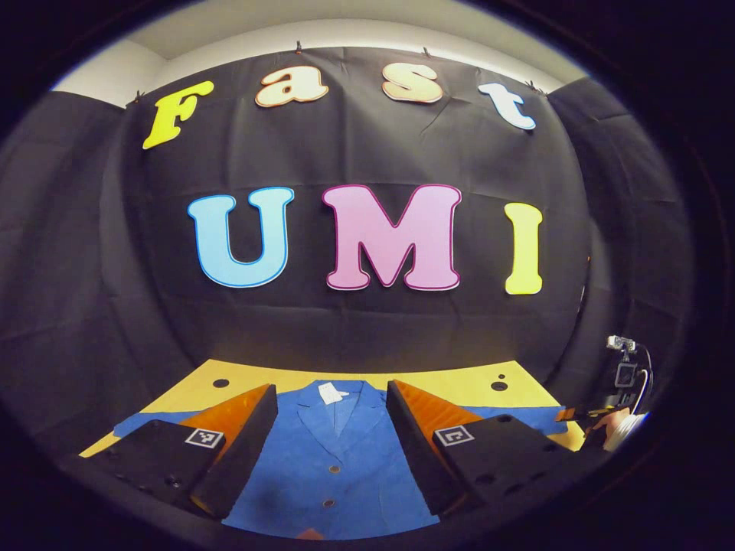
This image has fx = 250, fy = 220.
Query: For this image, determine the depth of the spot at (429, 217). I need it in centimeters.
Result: It's 62.6 centimeters away.
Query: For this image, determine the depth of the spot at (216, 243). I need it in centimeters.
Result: It's 63.4 centimeters away.
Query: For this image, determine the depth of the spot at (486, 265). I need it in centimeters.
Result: It's 65.0 centimeters away.
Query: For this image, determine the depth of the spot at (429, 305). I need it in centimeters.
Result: It's 68.7 centimeters away.
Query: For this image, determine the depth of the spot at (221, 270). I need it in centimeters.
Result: It's 65.1 centimeters away.
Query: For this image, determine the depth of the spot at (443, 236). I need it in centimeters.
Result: It's 63.5 centimeters away.
